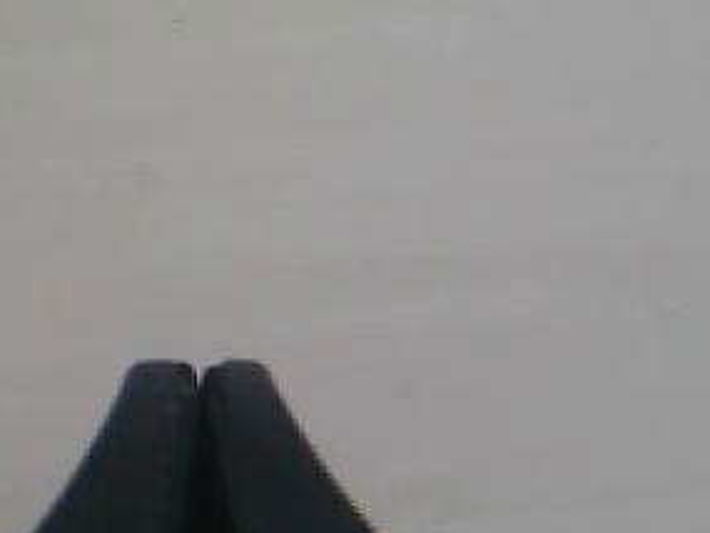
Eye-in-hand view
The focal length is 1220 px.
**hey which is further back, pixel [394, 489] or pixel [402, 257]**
Pixel [402, 257]

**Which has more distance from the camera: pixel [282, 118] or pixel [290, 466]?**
Pixel [282, 118]

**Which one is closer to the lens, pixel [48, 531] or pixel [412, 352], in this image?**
Pixel [48, 531]

